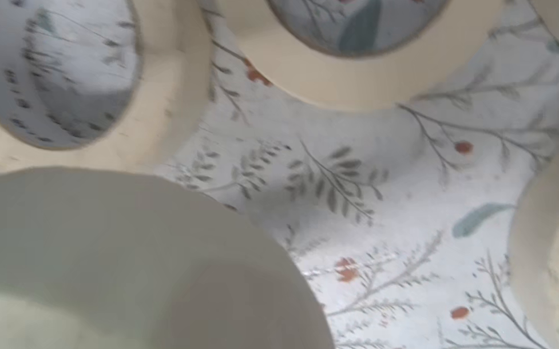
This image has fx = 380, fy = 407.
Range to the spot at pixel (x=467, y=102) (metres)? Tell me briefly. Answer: 0.180 m from the camera.
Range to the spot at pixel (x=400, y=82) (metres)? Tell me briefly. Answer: 0.149 m from the camera.
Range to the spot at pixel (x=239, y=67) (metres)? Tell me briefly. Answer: 0.195 m from the camera.
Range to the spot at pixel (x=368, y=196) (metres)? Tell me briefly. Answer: 0.192 m from the camera.
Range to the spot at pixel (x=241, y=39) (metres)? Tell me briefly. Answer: 0.158 m from the camera.
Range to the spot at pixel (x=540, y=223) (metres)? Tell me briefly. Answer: 0.159 m from the camera.
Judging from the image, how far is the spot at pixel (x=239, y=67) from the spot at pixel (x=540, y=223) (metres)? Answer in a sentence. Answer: I get 0.154 m.
